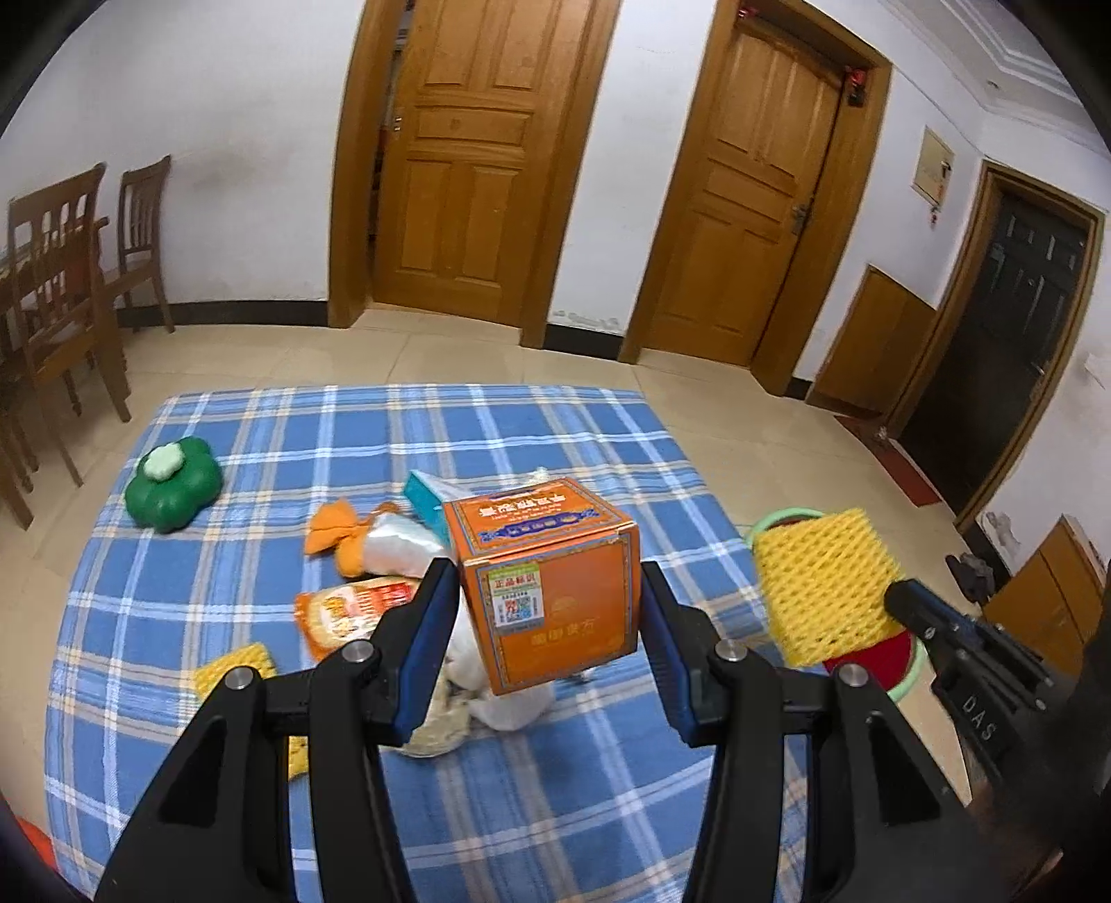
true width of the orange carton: 4 cm
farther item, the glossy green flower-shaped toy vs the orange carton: The glossy green flower-shaped toy
